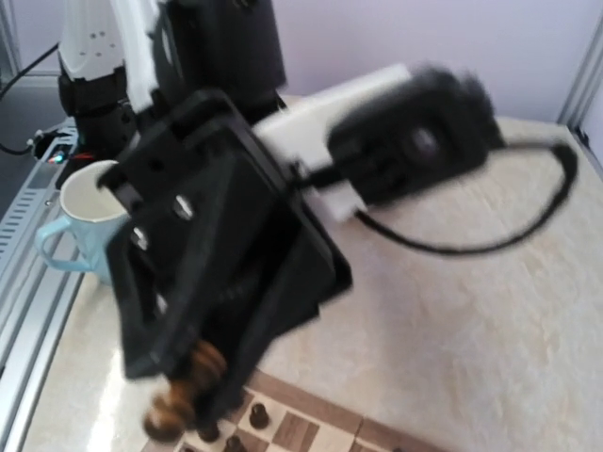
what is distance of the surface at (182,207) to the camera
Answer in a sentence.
It's about 0.158m away.
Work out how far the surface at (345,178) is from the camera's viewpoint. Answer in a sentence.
It's 0.164m away.
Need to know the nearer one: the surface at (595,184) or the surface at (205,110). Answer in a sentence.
The surface at (205,110) is closer to the camera.
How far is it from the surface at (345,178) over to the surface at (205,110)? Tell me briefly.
Close to 0.056m.
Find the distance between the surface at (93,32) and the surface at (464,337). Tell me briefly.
About 0.494m.
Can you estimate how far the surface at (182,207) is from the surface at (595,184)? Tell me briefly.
Approximately 0.723m.
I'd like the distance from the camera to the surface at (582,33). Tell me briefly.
Roughly 0.721m from the viewpoint.
